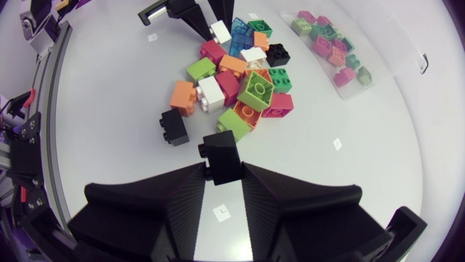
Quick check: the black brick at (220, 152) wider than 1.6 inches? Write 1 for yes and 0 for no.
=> 0
